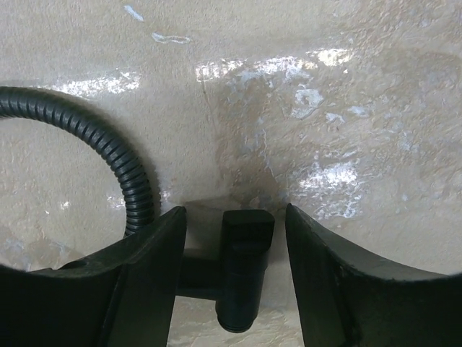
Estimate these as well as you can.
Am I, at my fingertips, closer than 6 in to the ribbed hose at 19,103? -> Yep
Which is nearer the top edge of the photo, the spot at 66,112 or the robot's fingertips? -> The spot at 66,112
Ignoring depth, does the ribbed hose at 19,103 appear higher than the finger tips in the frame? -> Yep
